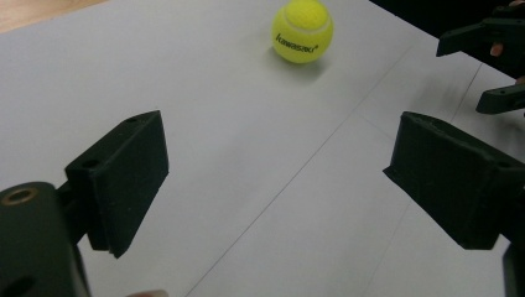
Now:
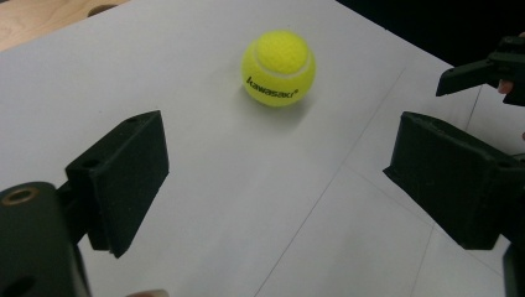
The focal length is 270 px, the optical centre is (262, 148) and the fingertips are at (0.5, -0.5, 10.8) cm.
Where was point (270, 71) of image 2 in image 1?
[296, 27]
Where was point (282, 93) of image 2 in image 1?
[305, 47]
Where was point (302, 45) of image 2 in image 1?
[323, 8]
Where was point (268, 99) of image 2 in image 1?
[292, 55]
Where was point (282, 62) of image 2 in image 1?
[307, 20]
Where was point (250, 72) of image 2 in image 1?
[280, 29]
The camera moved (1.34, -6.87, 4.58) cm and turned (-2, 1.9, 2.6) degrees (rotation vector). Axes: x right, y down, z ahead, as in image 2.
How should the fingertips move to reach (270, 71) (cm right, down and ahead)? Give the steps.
In image 1: (296, 27)
Lens distortion: small
With the camera's turn undone = (296, 27) rotated by (2, -1.9, -2.6) degrees = (282, 15)
Disparity in y = 15 - 71 = -56 px
Pixels from centre = 15 - 148 = -133 px
Depth = (focal length · move down - pixels from centre · move ahead) / disparity = (270 · (-6.87) - (-133) · 4.58) / (-56) = (-1854.9 - (-609.14)) / (-56) = -1245.76 / (-56) = 22.2 cm
Right of the camera = (x - centre x) · depth / focal length = (270 - 262) · 22.2 / 270 = 0.7 cm
Down from the camera = (y - centre y) · depth / focal length = (71 - 148) · 22.2 / 270 = -6.3 cm
Offset = (right, down, depth) - fingertips = (0.7, -6.3, 22.2) - (0.5, -0.5, 10.8) = (0.2, -5.8, 11.4) cm
Is that point where the fingertips would close? no
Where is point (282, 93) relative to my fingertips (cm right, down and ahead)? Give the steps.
In image 1: (305, 47)
Lens distortion: small
With the camera's turn undone = (305, 47) rotated by (2, -1.9, -2.6) degrees = (292, 35)
Disparity in y = 35 - 93 = -58 px
Pixels from centre = 35 - 148 = -113 px
Depth = (focal length · move down - pixels from centre · move ahead) / disparity = (270 · (-6.87) - (-113) · 4.58) / (-58) = (-1854.9 - (-517.54)) / (-58) = -1337.36 / (-58) = 23.1 cm
Right of the camera = (x - centre x) · depth / focal length = (282 - 262) · 23.1 / 270 = 1.7 cm
Down from the camera = (y - centre y) · depth / focal length = (93 - 148) · 23.1 / 270 = -4.7 cm
Offset = (right, down, depth) - fingertips = (1.7, -4.7, 23.1) - (0.5, -0.5, 10.8) = (1.2, -4.2, 12.3) cm
Is that point where the fingertips would close? no
